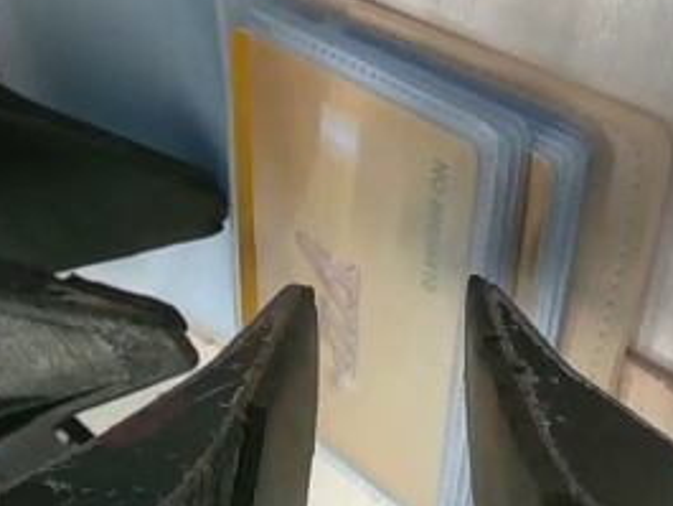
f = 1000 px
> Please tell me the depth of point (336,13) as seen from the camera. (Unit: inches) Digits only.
6.5
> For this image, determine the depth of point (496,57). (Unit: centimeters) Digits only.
14.5
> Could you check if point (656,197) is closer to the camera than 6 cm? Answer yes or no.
no
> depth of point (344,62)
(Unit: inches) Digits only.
6.1
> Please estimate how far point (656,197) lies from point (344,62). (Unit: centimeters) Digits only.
5.2
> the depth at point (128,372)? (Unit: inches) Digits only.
7.2
